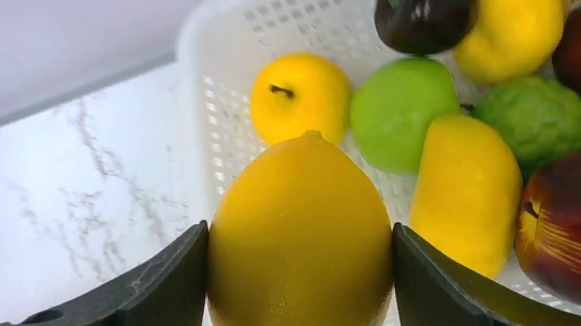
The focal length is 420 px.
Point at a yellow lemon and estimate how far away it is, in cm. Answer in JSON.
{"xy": [300, 307], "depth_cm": 11.6}
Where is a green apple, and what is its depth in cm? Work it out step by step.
Position in the image: (401, 113)
Opposite edges: (364, 159), (439, 63)
Apparent span = sqrt((439 - 364)**2 + (159 - 63)**2) = 122 px
Physical span ~ 7.7 cm
Distance = focal length * physical span / apparent span = 420 * 7.7 / 122 = 26.5 cm
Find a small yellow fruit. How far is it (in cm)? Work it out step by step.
Position in the image: (300, 97)
Opposite edges: (249, 99), (349, 98)
Apparent span = sqrt((349 - 249)**2 + (99 - 98)**2) = 100 px
Physical span ~ 7.2 cm
Distance = focal length * physical span / apparent span = 420 * 7.2 / 100 = 30.2 cm
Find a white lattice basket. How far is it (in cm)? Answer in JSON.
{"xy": [289, 10], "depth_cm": 29.6}
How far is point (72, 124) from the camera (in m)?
0.449
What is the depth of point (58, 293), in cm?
40.4
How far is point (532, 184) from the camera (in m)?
0.211
